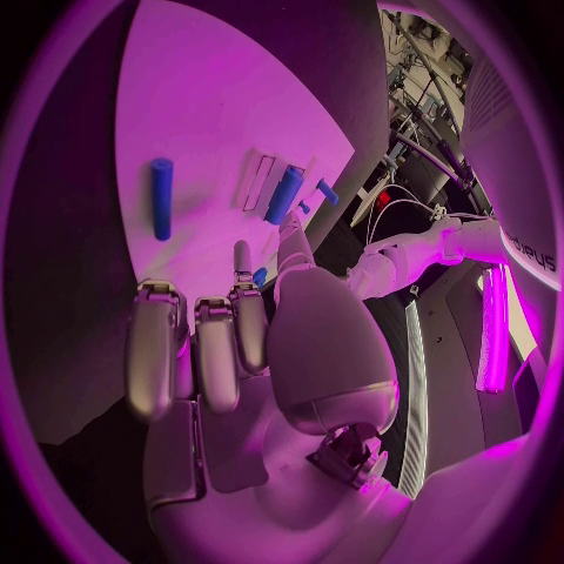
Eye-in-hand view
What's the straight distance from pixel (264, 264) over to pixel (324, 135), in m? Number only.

0.251

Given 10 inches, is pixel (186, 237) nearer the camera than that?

yep

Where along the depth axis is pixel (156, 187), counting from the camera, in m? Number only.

0.074

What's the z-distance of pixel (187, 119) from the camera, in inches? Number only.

2.7

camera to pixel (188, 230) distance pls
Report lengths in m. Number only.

0.136

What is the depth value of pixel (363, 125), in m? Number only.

0.232

